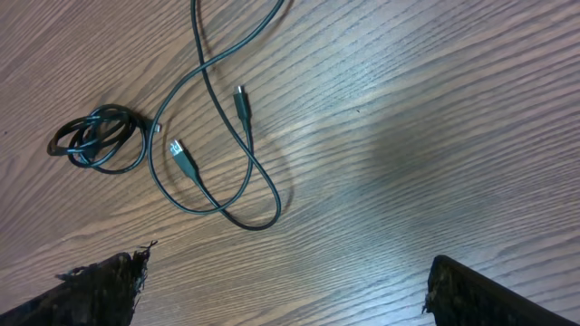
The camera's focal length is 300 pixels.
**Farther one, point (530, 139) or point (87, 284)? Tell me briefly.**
Looks like point (530, 139).

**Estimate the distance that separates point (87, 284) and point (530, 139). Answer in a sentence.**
They're about 27.3 cm apart.

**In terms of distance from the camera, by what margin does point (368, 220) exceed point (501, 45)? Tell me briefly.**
Approximately 5.2 cm.

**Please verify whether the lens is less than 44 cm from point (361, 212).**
yes

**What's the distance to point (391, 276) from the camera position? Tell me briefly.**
Estimated at 26.4 cm.

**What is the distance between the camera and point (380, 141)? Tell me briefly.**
24.4 cm or so.

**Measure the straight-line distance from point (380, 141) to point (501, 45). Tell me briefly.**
Approximately 10.7 cm.

